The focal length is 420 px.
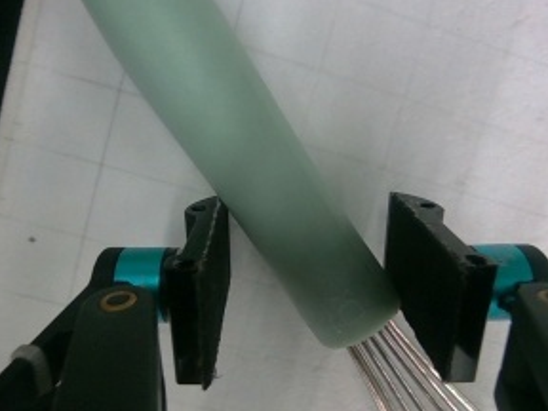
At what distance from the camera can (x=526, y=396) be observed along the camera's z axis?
0.206 ft

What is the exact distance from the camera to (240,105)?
90 mm

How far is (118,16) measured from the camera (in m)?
0.087

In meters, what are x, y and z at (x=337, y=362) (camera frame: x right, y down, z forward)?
(0.017, 0.043, 0.113)

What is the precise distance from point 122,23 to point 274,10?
0.037m

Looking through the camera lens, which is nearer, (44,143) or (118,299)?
(118,299)

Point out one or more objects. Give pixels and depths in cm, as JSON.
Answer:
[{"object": "green handle", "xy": [244, 145], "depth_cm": 9.0}]

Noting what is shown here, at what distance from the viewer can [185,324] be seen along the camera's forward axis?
6.8cm

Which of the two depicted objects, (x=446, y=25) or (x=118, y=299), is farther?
(x=446, y=25)

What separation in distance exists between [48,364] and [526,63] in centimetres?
12.8

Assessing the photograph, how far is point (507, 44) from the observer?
0.109 metres

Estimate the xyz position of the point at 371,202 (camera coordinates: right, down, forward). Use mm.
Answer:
(26, -1, 110)

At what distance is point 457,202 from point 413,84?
33mm

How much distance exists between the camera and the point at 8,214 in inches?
4.06

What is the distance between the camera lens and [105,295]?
0.221ft

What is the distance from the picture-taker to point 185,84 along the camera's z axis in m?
0.088

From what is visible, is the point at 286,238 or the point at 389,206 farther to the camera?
the point at 389,206
